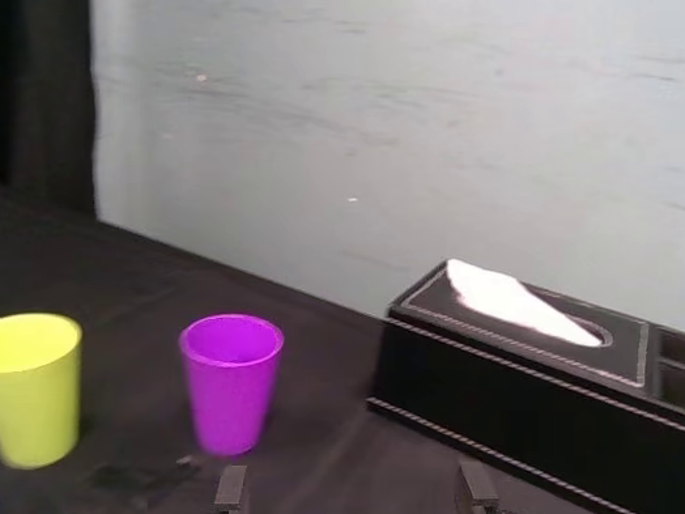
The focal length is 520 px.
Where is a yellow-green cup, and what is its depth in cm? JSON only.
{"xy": [22, 410], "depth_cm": 29.5}
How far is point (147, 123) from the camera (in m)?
0.972
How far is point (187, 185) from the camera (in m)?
0.973
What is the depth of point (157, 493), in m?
0.319
